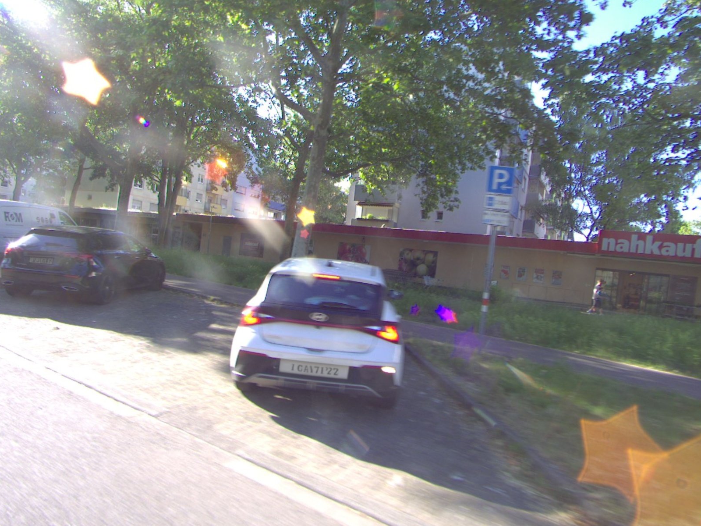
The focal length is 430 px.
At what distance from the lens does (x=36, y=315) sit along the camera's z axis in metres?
7.25

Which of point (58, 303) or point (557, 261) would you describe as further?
point (557, 261)

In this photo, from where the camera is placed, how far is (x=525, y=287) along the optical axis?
28127 mm

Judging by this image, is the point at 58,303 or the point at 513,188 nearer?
the point at 513,188

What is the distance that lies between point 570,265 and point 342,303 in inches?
1036

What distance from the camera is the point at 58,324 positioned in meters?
6.85

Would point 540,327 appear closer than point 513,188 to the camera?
No

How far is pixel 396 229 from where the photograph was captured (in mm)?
35616

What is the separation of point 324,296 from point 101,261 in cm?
615

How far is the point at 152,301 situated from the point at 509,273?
24170mm

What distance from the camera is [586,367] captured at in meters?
6.89

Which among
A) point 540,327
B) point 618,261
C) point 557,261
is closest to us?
point 540,327

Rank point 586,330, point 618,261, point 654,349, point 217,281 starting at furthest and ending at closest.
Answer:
1. point 618,261
2. point 217,281
3. point 586,330
4. point 654,349

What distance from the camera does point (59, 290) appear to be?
8.02 meters

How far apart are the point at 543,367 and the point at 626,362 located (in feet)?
8.07

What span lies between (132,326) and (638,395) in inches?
297

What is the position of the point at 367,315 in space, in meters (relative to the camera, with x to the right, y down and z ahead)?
(0.17, 0.49, 4.20)

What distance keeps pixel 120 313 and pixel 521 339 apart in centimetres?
804

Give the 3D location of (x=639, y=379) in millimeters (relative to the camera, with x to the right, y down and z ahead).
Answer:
(4455, 1731, 6549)

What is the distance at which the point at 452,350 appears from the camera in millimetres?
7070

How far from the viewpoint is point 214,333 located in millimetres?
7364

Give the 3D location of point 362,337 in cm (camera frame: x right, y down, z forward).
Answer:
(12, 70, 418)

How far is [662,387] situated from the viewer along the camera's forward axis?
6052 mm
